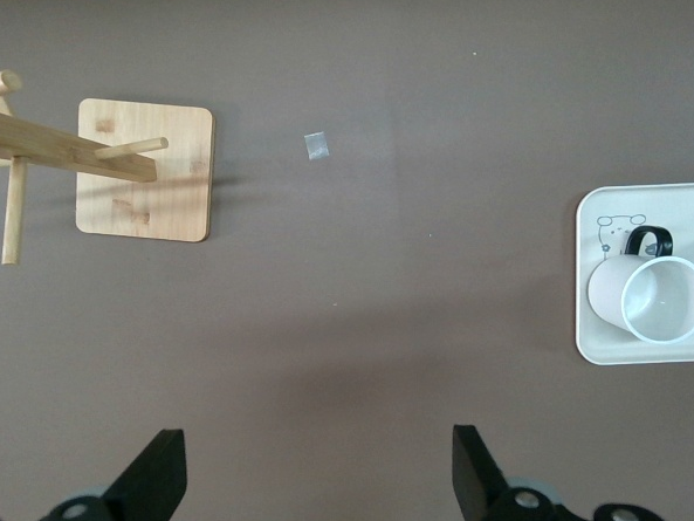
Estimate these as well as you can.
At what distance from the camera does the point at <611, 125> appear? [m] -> 0.541
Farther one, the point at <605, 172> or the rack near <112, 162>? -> point at <605, 172>
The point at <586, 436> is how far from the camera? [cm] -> 57.4
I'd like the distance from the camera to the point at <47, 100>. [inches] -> 21.7
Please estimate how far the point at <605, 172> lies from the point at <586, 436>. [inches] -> 13.1
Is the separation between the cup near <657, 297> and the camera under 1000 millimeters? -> yes
